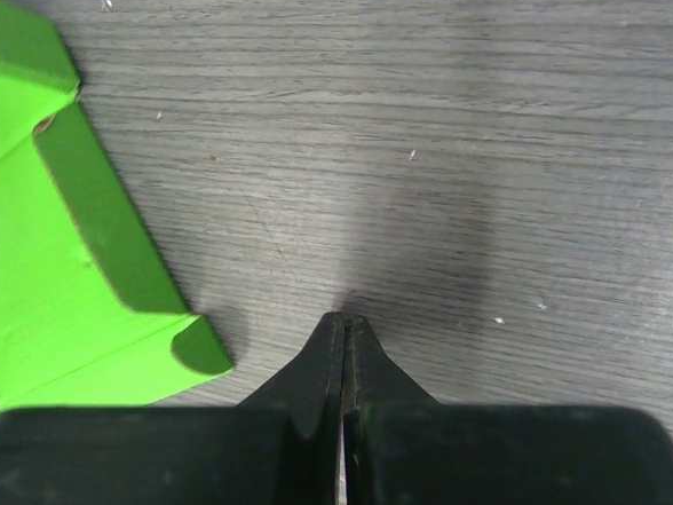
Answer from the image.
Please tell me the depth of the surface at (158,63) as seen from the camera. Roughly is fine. About 15 cm.
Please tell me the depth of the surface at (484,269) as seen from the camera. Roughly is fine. About 13 cm.
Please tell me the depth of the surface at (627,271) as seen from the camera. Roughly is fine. About 12 cm.
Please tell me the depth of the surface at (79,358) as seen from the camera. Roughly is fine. About 19 cm.
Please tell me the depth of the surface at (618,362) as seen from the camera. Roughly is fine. About 13 cm.
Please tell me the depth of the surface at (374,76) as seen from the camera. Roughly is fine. About 13 cm.
